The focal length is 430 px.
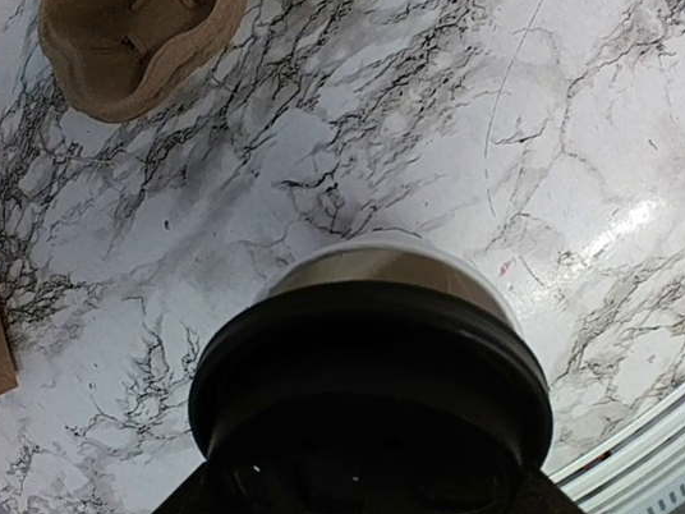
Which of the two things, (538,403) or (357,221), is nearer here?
(538,403)

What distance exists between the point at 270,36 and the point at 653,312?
27.0cm

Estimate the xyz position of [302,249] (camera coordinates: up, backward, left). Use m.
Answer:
(0.004, -0.229, 0.021)

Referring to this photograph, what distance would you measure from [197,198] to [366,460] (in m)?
0.190

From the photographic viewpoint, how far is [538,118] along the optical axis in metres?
0.198

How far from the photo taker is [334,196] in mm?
221

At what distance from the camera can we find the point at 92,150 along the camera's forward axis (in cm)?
23.4

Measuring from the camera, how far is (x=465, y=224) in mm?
215

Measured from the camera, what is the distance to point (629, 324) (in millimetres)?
213

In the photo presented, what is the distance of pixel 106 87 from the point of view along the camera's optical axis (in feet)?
0.592

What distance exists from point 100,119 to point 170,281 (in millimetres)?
106

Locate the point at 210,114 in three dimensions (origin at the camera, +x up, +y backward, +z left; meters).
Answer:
(0.078, -0.220, 0.073)

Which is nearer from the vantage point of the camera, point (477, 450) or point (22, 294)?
point (477, 450)

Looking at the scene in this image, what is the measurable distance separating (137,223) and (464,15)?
217mm

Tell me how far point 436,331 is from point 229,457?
4.9 cm

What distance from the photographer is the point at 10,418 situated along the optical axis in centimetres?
30.2

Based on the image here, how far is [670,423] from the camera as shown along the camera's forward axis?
224 mm

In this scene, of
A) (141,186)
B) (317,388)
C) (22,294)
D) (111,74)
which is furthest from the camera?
(22,294)

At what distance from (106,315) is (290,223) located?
144mm

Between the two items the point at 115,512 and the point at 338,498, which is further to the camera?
the point at 115,512

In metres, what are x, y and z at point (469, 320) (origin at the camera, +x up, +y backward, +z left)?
(-0.012, -0.076, -0.023)

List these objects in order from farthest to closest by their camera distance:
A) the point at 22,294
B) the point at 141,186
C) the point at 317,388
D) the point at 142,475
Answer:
the point at 142,475 → the point at 22,294 → the point at 141,186 → the point at 317,388

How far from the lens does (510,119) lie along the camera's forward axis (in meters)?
0.201
